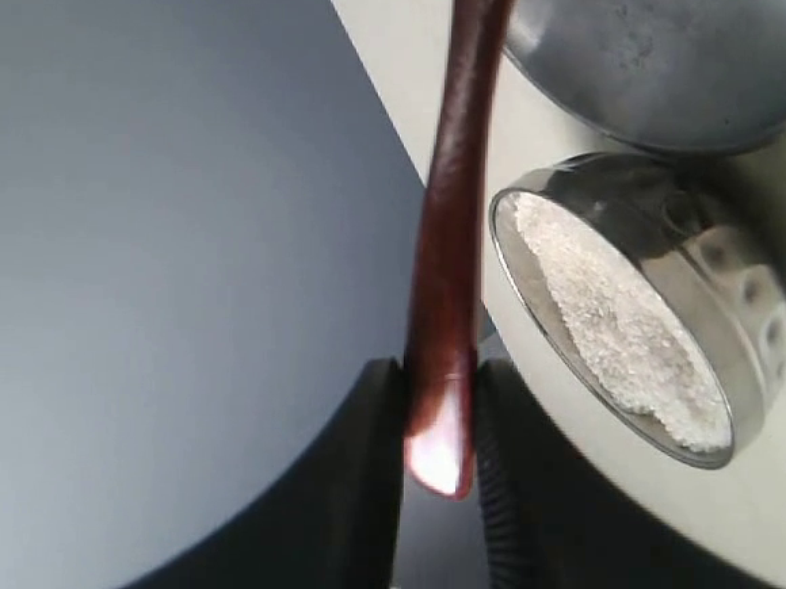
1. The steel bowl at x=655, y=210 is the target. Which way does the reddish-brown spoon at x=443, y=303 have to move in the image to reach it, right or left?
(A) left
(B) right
(B) right
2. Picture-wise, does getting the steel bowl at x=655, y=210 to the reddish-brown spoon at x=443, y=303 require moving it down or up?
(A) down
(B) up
(A) down
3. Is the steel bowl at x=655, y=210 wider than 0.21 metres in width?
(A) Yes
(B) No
(B) No
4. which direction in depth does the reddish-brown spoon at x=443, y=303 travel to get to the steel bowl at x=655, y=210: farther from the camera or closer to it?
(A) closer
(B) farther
(B) farther
